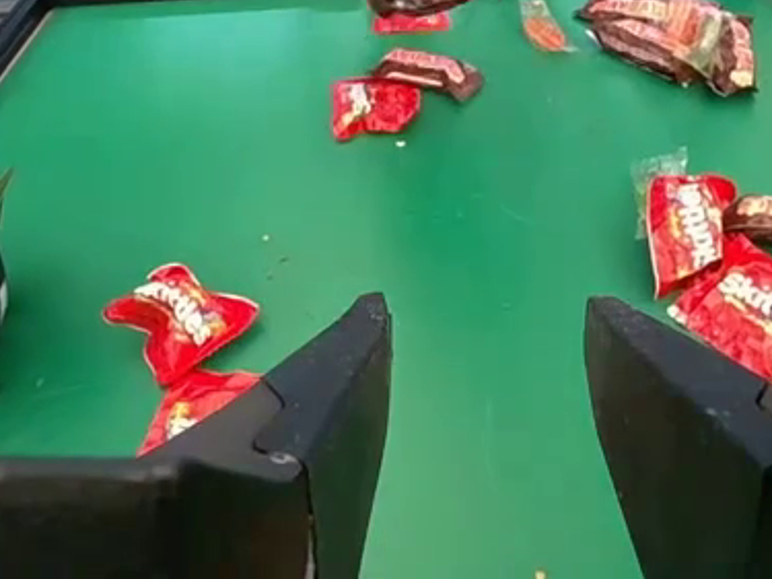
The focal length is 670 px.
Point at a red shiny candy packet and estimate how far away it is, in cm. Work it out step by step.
Pixel: (190, 320)
Edges: (152, 273), (212, 352)
Size in the image = sqrt((212 - 152)^2 + (352 - 273)^2) = 99 px
Actual size ≈ 5.9 cm
Distance from the camera = focal length * actual size / size in the image = 670 * 5.9 / 99 = 39.9 cm
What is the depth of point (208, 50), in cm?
60.7
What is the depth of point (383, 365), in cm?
9.5
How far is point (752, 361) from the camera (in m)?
0.35
